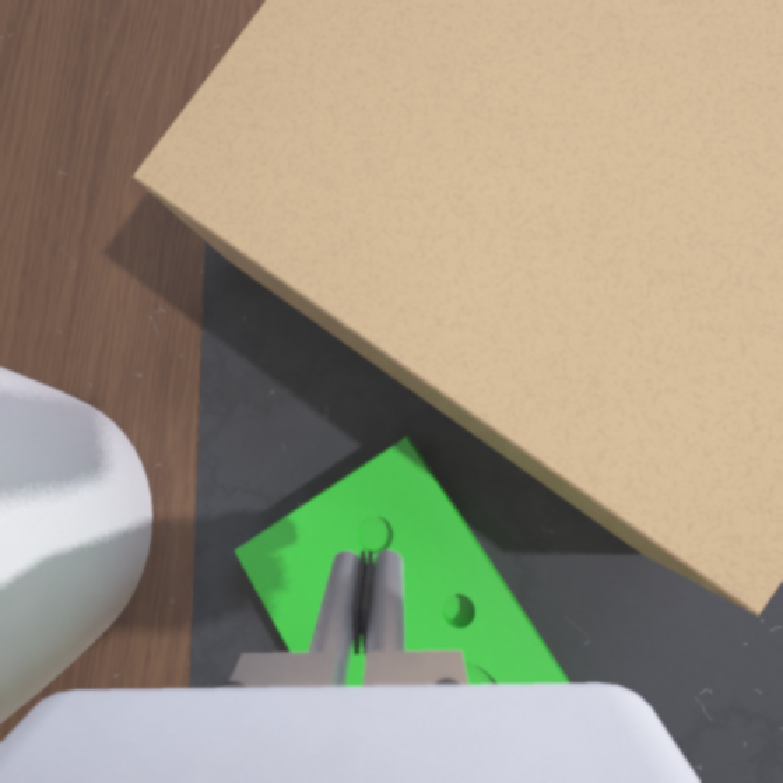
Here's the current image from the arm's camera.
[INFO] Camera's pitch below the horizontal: 81 deg
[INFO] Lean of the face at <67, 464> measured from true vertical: 8 deg
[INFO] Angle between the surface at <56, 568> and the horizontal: 84 deg
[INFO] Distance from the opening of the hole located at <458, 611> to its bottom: 0.3 inches
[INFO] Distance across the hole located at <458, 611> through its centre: 0.5 inches
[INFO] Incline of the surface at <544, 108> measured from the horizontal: 0 deg
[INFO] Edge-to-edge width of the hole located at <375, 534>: 0.6 inches
